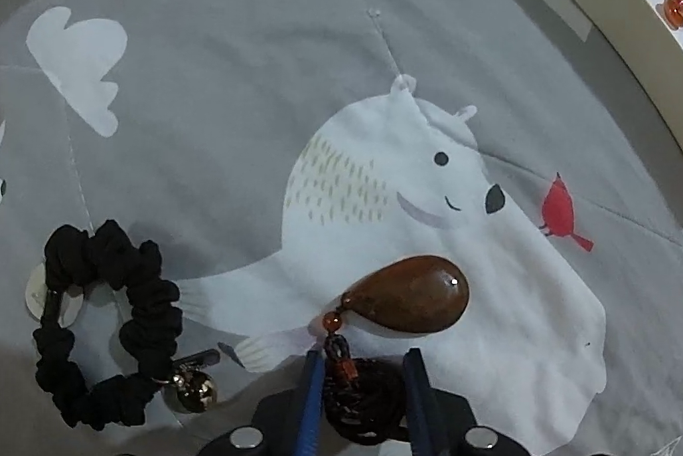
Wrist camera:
1. With a horizontal ruler's zero at the left edge of the photo, which has the smaller reading, the gold bell or the brown polished teardrop stone pendant?
the gold bell
2. To close the gap between the gold bell and the brown polished teardrop stone pendant by moving only the brown polished teardrop stone pendant, which way should the arm slide it in the image, right or left?
left
